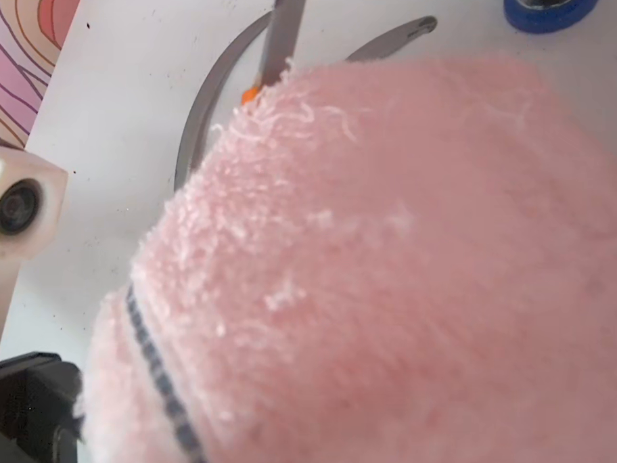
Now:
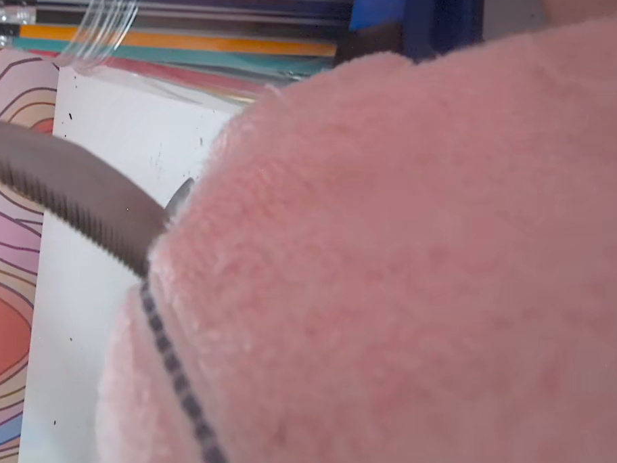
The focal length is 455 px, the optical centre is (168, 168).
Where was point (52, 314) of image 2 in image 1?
[51, 153]
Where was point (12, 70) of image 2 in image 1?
out of view
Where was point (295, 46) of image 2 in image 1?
out of view
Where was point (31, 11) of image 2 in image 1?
out of view
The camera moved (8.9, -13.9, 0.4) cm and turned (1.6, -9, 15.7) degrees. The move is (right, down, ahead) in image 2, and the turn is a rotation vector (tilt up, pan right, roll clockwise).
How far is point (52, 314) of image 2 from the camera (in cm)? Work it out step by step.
Same point in image 1: (51, 153)
Lens distortion: small, but non-square pixels can throw off triangulation
Depth by eye ≈ 54.9 cm
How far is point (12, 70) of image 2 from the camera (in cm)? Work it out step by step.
Same point in image 1: out of view, so can't triangulate
Depth by eye ≈ 66.1 cm
